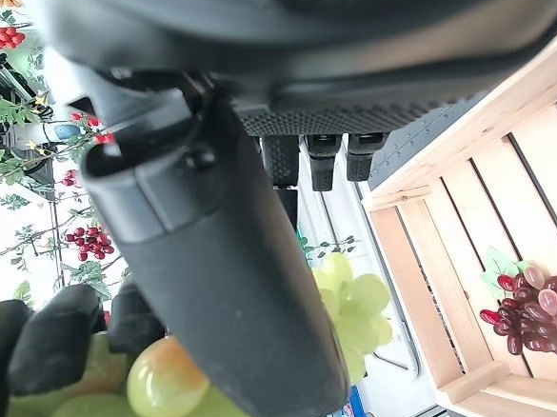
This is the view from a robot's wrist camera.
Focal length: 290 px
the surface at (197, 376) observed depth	10 centimetres
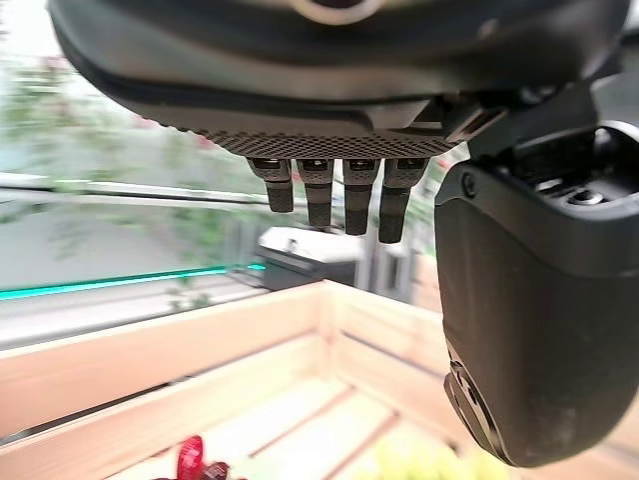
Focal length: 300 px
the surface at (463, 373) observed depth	11 centimetres
